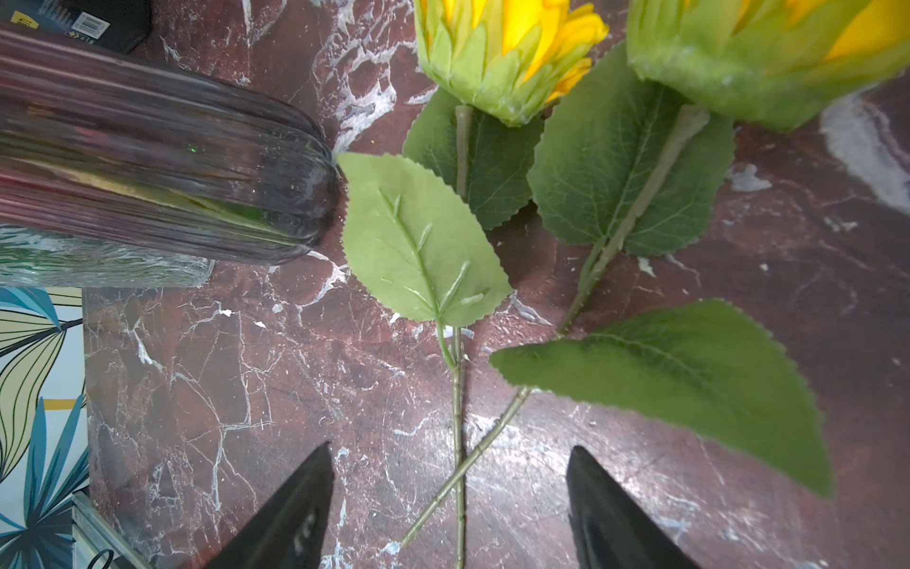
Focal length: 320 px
**Question:** If the goal is clearance from the big leaf at [608, 129], is the correct sideways move for the gripper right or left?
**Answer:** Left.

**Question:** quick one: does the stem at [693, 117] have to move left or right to line up with the gripper?
**Answer:** Left.

